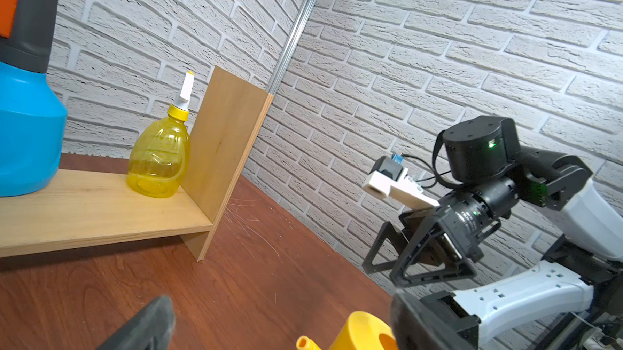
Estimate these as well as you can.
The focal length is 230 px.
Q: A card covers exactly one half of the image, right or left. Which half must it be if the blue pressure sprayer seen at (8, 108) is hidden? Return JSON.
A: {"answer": "left"}
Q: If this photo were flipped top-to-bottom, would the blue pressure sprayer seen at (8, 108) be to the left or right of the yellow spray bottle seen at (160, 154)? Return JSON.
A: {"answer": "left"}
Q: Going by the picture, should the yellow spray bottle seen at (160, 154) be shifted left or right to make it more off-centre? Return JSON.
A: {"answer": "left"}
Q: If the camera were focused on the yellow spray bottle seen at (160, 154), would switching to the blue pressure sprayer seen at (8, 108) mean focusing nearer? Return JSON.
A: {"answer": "yes"}
